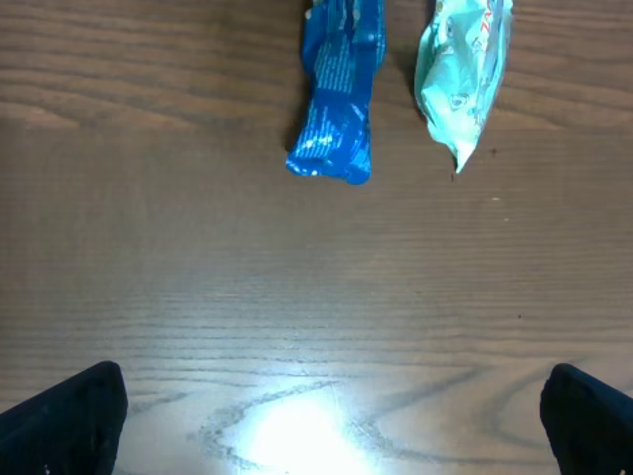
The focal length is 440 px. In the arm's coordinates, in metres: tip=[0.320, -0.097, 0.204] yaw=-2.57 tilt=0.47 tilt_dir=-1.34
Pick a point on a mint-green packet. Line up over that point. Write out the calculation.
Mint-green packet: at (467, 34)
Going straight down, the gripper lands at: (278, 275)
Offset right in the picture ≈ 0.116 m
Offset up in the picture ≈ 0.161 m
Picture right, in the arm's axes = (cos(yaw), sin(yaw)) = (cos(-2.57), sin(-2.57)) = (-0.841, -0.541)
Picture up, in the arm's axes = (-sin(yaw), cos(yaw)) = (0.541, -0.841)
Move = offset right × picture right + offset up × picture up = 0.116 × (-0.841, -0.541) + 0.161 × (0.541, -0.841) = (-0.010, -0.198) m
Target = tip + move = (0.320, -0.097) + (-0.010, -0.198) = (0.310, -0.295) m
Length of the move = √((-0.010)² + (-0.198)²) = 0.198 m
Lined up already (within 0.02 m)? 0.198 ≥ 0.02, so no
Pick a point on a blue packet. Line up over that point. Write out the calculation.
Blue packet: at (344, 45)
Going straight down, the gripper lands at: (278, 275)
Offset right in the picture ≈ 0.038 m
Offset up in the picture ≈ 0.150 m
Picture right, in the arm's axes = (cos(yaw), sin(yaw)) = (cos(-2.57), sin(-2.57)) = (-0.841, -0.541)
Picture up, in the arm's axes = (-sin(yaw), cos(yaw)) = (0.541, -0.841)
Move = offset right × picture right + offset up × picture up = 0.038 × (-0.841, -0.541) + 0.150 × (0.541, -0.841) = (0.049, -0.147) m
Target = tip + move = (0.320, -0.097) + (0.049, -0.147) = (0.369, -0.244) m
Length of the move = √(0.049² + (-0.147)²) = 0.155 m
Lined up already (within 0.02 m)? 0.155 ≥ 0.02, so no
